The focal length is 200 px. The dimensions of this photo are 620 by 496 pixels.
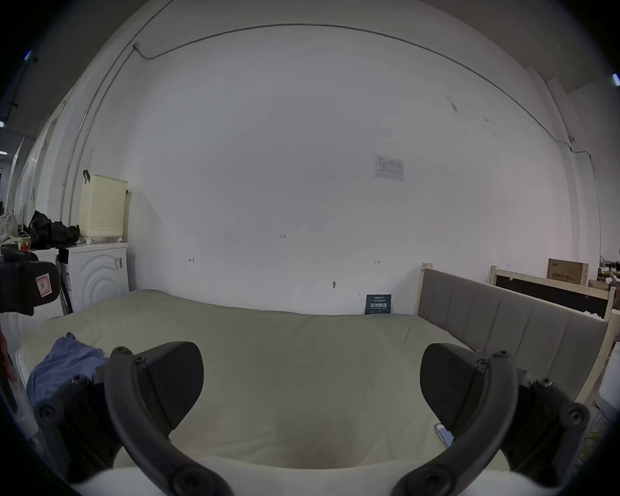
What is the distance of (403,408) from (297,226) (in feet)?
3.419

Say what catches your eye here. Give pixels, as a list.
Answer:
- phone (444, 434)
- grey headboard (502, 327)

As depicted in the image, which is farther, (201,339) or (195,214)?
(195,214)

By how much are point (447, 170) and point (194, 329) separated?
6.292 ft

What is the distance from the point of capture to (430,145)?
116.9 cm

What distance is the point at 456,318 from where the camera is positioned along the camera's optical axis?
0.719 meters

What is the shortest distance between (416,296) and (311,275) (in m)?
0.739

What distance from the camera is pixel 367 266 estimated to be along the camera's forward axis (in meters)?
1.195

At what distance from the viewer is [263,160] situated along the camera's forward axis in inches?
45.54

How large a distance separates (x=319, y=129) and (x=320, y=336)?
123.9 cm

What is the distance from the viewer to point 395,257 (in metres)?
1.196

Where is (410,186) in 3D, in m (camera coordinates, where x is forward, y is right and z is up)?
(1.181, 0.682, 0.420)

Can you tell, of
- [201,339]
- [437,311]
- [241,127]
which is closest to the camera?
[201,339]

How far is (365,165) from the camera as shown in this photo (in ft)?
3.842

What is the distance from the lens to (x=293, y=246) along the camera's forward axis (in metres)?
1.183

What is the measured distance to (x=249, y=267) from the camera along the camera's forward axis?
118.2 cm

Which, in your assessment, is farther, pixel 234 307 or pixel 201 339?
pixel 234 307

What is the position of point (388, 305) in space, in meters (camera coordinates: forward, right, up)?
(1.199, 0.520, -0.385)
